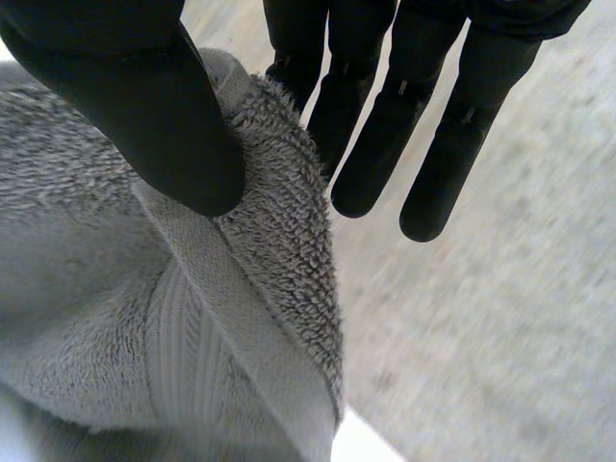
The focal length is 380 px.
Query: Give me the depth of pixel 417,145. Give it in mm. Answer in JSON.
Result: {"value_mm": 607}
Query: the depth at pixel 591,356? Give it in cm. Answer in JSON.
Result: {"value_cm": 49.6}
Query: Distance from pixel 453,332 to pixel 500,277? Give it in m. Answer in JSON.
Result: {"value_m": 0.104}
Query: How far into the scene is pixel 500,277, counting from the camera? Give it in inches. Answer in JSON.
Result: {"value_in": 21.3}
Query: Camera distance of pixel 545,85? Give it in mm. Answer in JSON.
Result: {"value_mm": 554}
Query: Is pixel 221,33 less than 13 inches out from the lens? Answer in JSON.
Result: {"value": false}
